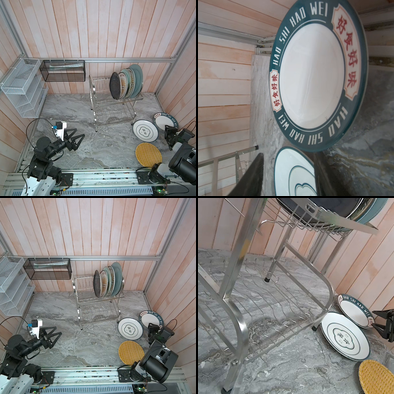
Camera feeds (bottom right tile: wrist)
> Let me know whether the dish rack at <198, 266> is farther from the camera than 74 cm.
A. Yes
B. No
B
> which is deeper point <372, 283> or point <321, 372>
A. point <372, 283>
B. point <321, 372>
A
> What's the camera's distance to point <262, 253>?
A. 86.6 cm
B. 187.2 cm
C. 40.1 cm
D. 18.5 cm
A
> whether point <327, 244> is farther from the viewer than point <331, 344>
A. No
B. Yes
B
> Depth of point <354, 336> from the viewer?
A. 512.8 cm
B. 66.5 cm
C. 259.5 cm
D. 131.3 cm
B
